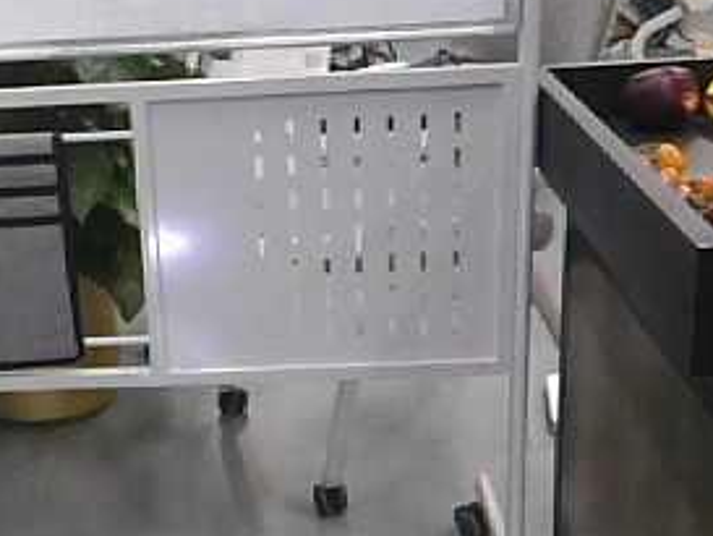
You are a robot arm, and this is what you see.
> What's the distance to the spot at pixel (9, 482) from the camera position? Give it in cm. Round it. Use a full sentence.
Looking through the camera, the spot at pixel (9, 482) is about 222 cm away.
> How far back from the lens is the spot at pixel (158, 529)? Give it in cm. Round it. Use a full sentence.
In this image, the depth of the spot at pixel (158, 529) is roughly 206 cm.
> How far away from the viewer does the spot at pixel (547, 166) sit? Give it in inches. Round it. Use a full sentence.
Seen from the camera, the spot at pixel (547, 166) lies at a depth of 59 in.
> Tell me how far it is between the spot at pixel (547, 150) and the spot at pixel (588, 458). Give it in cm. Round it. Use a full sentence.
The direct distance between the spot at pixel (547, 150) and the spot at pixel (588, 458) works out to 37 cm.
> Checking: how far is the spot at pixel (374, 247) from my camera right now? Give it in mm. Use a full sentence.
The spot at pixel (374, 247) lies at roughly 1587 mm from the camera.
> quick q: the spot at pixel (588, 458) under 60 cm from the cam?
no
